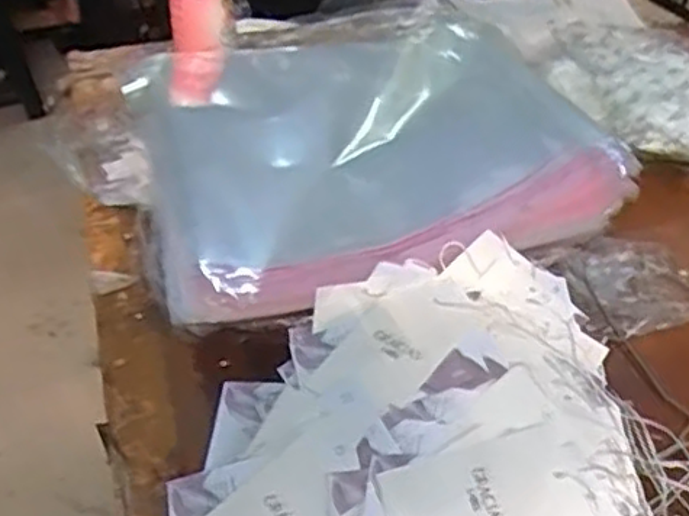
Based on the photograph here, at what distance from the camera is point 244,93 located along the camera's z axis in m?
0.851

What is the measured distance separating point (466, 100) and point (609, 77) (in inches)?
5.15

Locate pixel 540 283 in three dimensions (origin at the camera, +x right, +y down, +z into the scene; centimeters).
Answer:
(12.8, 1.7, 55.0)

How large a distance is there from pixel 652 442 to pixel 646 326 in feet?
0.358

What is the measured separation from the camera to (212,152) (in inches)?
27.51

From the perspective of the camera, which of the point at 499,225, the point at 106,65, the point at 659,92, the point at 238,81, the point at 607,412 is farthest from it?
the point at 106,65

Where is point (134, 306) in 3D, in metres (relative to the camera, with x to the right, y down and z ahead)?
(-0.147, 0.034, 0.606)

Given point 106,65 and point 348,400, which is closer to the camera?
point 348,400

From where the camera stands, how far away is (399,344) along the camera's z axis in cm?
47.6

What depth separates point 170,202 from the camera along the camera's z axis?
657 mm

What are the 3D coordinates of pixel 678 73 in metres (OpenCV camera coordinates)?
(0.300, -0.166, 0.754)

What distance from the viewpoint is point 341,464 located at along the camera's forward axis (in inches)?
17.00

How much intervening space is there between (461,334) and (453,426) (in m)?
0.057

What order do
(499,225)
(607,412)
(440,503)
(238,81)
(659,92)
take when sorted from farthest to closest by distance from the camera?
(238,81) > (659,92) > (499,225) > (607,412) > (440,503)

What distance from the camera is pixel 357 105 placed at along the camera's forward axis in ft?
2.350

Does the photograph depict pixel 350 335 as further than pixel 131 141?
No

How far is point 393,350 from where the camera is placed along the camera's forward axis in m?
0.475

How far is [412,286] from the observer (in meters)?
0.509

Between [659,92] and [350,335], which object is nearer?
[350,335]

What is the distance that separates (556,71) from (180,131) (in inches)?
14.45

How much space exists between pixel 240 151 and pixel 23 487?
3.275ft

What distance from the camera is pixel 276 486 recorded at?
431mm

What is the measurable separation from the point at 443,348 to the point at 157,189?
0.296m
